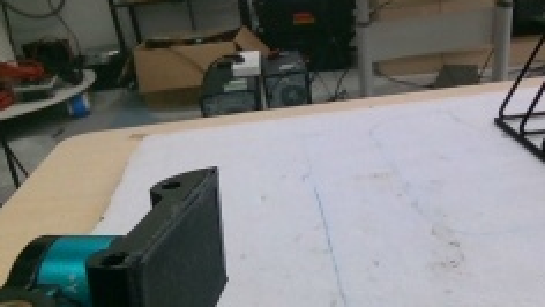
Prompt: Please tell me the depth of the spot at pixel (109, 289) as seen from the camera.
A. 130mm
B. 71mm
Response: B. 71mm

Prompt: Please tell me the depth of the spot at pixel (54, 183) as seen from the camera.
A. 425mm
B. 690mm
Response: A. 425mm

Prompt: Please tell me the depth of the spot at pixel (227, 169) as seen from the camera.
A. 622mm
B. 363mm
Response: B. 363mm

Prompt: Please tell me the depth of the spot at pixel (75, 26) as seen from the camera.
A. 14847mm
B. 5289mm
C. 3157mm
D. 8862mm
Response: C. 3157mm

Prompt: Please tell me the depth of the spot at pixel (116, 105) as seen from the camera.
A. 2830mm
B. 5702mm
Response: A. 2830mm

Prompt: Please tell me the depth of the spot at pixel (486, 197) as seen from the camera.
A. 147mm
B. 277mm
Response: B. 277mm

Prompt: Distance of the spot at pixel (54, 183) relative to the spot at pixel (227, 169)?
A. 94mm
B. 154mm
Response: B. 154mm

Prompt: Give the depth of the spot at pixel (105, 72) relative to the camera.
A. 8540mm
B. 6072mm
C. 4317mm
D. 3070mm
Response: D. 3070mm

